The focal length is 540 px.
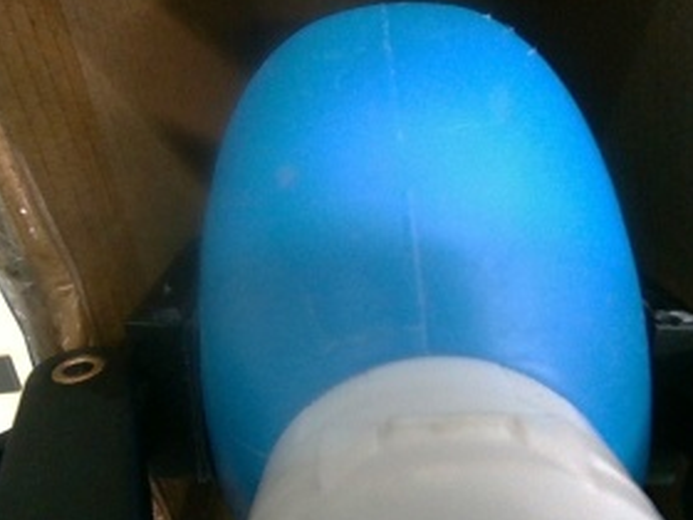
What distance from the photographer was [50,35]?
73 mm

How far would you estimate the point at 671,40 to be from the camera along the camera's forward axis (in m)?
0.087

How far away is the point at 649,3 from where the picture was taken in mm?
93

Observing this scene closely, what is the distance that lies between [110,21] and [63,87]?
0.023m

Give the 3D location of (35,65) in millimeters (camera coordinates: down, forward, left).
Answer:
(-26, 69, 41)

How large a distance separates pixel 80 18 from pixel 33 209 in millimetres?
37

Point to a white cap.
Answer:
(464, 476)

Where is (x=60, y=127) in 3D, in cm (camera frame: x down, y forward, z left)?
(-1.8, 7.2, 3.9)

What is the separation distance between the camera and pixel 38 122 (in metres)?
0.068

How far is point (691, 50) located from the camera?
0.082m

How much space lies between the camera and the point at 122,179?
7.6 cm

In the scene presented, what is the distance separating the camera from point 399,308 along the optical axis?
0.226 ft

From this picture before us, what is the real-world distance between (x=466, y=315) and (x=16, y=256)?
5.1 centimetres

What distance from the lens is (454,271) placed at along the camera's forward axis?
69 mm
